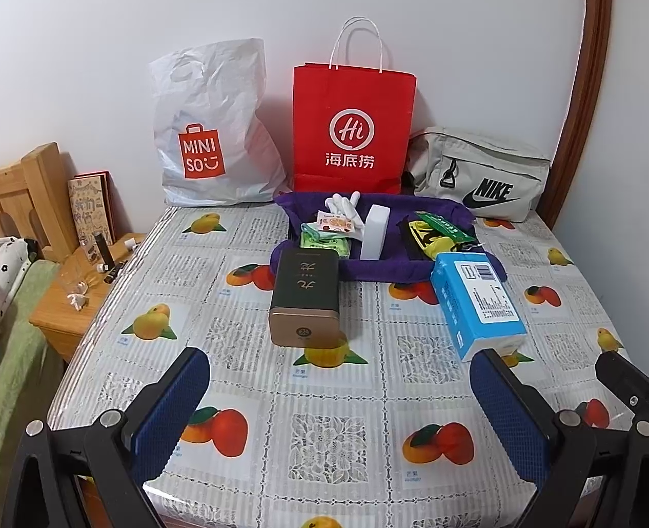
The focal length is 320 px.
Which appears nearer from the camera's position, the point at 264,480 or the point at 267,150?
the point at 264,480

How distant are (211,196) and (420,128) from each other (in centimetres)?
49.5

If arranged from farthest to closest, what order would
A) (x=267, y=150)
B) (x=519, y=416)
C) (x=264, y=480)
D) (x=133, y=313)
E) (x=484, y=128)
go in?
(x=484, y=128) → (x=267, y=150) → (x=133, y=313) → (x=264, y=480) → (x=519, y=416)

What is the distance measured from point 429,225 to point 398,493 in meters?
0.439

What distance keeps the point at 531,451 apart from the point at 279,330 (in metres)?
0.321

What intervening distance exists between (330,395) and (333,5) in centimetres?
70.5

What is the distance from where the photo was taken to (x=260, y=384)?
33.9cm

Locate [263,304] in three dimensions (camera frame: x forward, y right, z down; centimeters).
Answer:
(43.4, -8.6, 5.6)

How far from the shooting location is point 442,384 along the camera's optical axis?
34.4 centimetres

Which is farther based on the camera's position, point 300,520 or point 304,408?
point 304,408

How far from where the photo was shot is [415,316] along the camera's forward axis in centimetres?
43.1

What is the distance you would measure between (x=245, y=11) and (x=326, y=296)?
0.613m

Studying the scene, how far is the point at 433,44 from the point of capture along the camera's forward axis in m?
0.542

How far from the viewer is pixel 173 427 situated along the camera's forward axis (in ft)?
0.260

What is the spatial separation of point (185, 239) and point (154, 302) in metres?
0.154

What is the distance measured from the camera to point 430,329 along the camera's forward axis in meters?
0.416

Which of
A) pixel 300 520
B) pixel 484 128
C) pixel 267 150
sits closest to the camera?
pixel 300 520

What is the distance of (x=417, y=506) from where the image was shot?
233 mm

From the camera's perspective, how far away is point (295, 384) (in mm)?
342

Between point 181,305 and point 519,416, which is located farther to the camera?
point 181,305

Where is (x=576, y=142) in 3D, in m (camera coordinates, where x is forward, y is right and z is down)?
(0.606, 0.683, -0.331)

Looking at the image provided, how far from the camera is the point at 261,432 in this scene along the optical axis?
292 millimetres

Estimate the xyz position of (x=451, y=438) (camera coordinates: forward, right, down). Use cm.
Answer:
(29.2, 13.9, 19.5)
